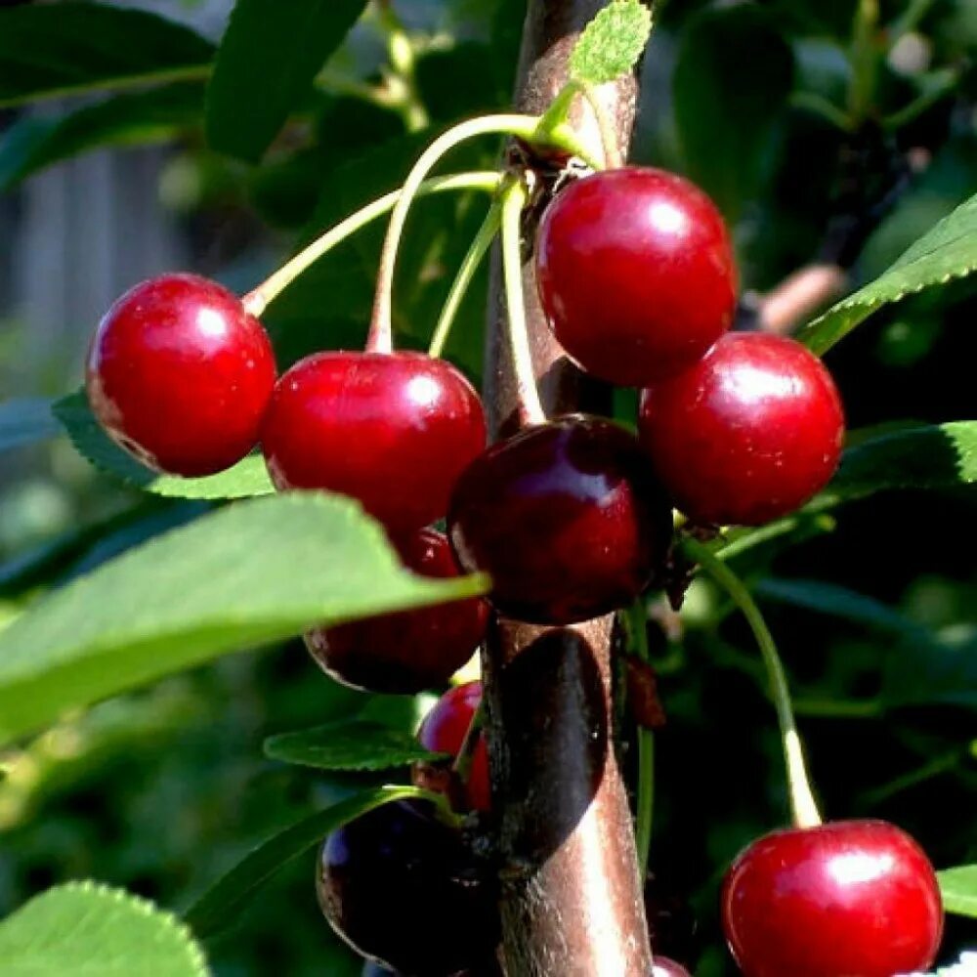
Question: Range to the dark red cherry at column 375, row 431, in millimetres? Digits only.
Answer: 232

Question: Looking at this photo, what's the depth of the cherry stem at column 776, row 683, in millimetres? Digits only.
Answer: 269

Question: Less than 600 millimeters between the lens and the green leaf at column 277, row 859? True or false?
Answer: True.

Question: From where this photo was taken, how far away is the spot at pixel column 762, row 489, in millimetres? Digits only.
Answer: 239

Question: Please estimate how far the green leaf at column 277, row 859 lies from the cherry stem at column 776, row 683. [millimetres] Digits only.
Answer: 50

